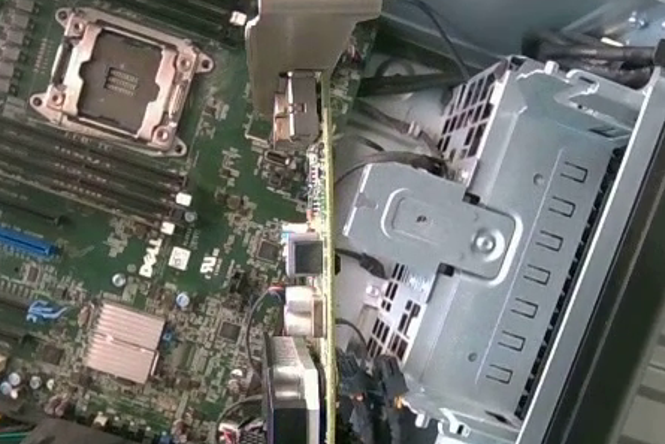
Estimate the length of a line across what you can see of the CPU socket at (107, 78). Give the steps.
Physical span: about 8.4 cm
Edge pixels: (56, 62), (184, 102)
Span in the image = sqrt((184 - 56)^2 + (102 - 62)^2) = 134 px
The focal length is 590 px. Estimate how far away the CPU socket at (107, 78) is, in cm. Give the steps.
Distance = focal length * physical span / span in the image = 590 * 8.4 / 134 = 37.0 cm
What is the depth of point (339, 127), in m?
0.382
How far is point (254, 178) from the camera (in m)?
0.382
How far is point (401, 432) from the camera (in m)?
0.309
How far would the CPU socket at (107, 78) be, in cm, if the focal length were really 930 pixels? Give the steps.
Distance = focal length * physical span / span in the image = 930 * 8.4 / 134 = 58.3 cm
